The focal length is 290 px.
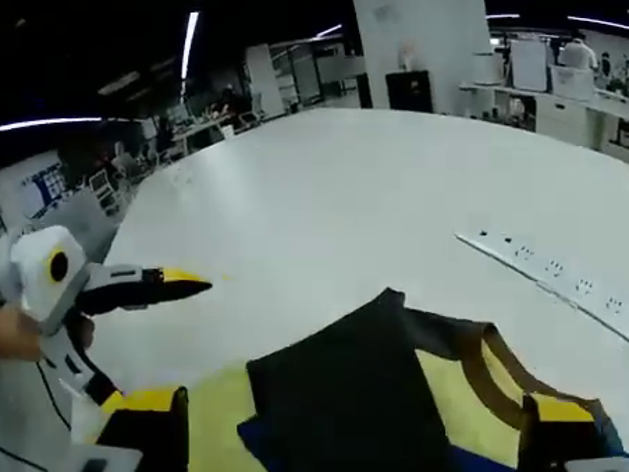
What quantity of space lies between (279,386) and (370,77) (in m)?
3.40

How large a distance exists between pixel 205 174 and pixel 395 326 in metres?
0.94

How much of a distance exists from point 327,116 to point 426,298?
1235 millimetres

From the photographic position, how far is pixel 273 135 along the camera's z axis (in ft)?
4.07

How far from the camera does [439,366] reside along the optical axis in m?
0.19

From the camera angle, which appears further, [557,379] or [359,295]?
[359,295]

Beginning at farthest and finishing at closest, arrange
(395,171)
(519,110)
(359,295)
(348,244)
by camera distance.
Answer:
(519,110) → (395,171) → (348,244) → (359,295)

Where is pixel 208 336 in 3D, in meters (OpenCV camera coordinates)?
(-0.125, 0.112, 0.310)

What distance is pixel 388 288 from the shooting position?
0.957 ft

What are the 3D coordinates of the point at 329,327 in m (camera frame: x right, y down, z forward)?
(0.013, 0.085, 0.262)

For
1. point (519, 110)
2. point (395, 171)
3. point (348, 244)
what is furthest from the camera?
point (519, 110)

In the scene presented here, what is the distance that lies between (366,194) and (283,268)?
211 millimetres

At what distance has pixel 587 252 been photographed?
0.24m

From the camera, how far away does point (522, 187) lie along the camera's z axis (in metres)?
0.40

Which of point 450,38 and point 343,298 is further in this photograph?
point 450,38

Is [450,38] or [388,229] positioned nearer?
[388,229]

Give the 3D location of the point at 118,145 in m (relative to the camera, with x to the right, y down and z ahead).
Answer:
(-3.723, -1.753, 4.480)

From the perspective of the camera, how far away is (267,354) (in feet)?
0.88

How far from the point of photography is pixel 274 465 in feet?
0.53

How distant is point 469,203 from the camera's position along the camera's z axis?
398 mm

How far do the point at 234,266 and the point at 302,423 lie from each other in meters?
0.28

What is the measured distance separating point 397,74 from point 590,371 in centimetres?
274.4

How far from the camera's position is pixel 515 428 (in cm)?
13.3
